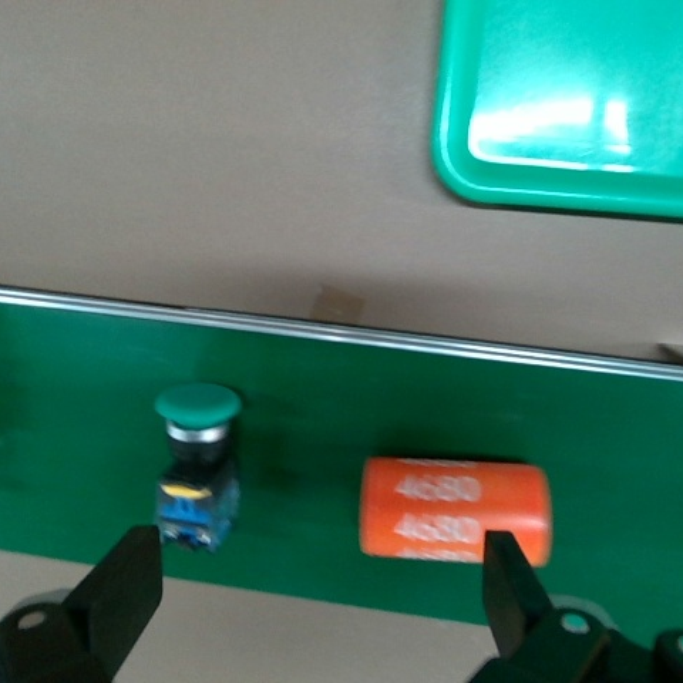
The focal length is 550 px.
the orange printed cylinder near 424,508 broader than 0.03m yep
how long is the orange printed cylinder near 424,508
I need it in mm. 82mm
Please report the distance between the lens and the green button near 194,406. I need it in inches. 10.3in
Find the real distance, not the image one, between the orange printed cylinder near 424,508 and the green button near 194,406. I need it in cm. 11.7cm
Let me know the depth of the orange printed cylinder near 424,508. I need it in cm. 24.2cm
